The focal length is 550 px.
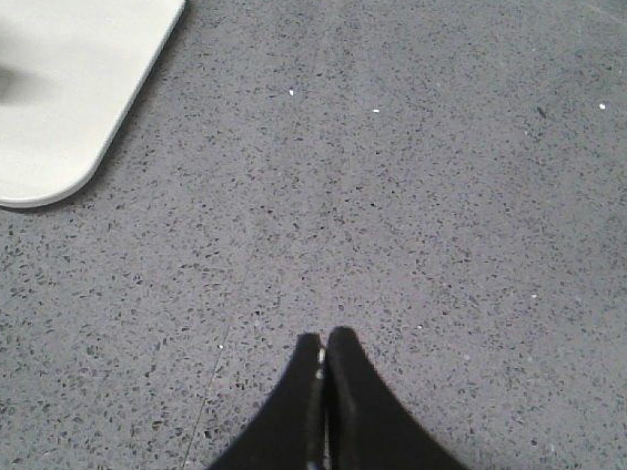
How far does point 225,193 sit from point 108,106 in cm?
9.2

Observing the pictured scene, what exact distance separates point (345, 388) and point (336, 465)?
0.014 metres

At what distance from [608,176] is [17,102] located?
0.375 meters

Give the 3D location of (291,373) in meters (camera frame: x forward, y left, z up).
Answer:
(0.094, 0.004, -0.024)

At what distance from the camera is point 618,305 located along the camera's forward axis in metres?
0.308

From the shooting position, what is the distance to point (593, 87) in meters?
0.418

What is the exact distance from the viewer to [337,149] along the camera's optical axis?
1.122 feet

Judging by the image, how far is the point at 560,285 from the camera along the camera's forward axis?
1.018ft

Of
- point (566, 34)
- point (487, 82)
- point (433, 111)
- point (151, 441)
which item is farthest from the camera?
point (566, 34)

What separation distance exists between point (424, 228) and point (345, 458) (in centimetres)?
25.3

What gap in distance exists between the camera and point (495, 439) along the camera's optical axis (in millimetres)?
256

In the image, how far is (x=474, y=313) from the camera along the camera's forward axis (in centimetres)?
29.2

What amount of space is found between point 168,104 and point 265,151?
0.069 meters

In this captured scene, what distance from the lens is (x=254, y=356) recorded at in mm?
260

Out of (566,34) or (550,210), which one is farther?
(566,34)

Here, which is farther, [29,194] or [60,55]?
[60,55]

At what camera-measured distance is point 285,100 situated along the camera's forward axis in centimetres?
35.9

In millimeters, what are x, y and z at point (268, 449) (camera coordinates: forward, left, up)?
(73, 6, -28)

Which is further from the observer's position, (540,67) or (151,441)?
(540,67)

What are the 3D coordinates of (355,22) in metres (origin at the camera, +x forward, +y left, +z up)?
(0.418, -0.032, 0.163)

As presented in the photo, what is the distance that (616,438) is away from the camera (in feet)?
0.870

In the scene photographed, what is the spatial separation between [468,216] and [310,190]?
0.097 m

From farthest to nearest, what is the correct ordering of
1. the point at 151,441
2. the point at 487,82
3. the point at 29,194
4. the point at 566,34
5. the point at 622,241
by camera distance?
the point at 566,34, the point at 487,82, the point at 622,241, the point at 29,194, the point at 151,441
